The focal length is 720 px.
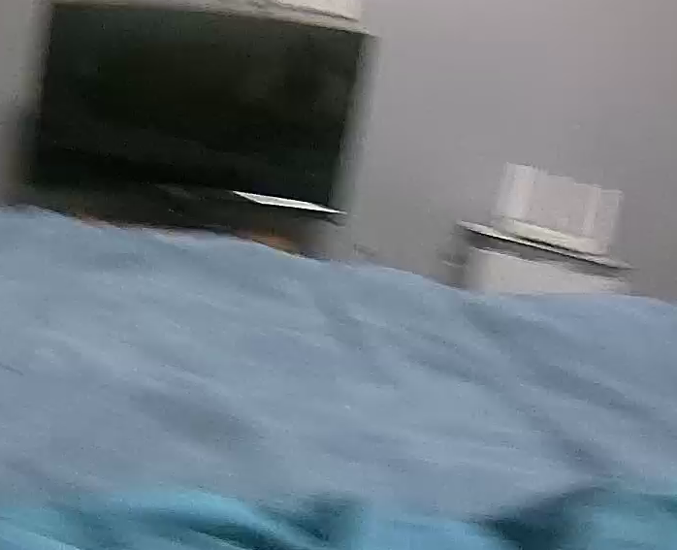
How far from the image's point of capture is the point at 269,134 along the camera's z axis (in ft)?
5.969

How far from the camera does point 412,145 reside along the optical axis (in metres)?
1.940

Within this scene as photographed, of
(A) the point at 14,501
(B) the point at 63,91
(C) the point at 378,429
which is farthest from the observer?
(B) the point at 63,91

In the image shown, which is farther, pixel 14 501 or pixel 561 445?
pixel 561 445

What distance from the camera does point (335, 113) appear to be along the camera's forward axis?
1.818 m

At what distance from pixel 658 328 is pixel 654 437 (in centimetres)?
26.7

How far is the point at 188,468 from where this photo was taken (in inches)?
15.50

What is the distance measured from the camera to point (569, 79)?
1940mm

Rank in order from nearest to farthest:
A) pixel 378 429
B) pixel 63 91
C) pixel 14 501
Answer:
pixel 14 501
pixel 378 429
pixel 63 91

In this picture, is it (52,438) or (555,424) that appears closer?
(52,438)

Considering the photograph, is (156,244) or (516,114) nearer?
(156,244)

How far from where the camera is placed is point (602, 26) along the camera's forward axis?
192.5cm

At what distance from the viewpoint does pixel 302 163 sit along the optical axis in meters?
1.833

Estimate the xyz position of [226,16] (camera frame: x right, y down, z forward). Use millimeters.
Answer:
(-276, -674, 1763)

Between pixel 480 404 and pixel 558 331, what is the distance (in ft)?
0.691

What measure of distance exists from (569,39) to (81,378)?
184.5 centimetres

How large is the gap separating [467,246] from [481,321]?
3.643 ft

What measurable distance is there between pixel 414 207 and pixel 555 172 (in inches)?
16.32

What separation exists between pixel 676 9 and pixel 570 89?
1.540 feet

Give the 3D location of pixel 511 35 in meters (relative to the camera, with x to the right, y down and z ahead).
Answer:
(0.478, -0.687, 1.920)

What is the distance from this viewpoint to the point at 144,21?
176.0 cm

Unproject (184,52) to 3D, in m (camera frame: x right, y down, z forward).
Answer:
(-0.383, -0.583, 1.777)

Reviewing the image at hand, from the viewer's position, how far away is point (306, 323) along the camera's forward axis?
719 millimetres
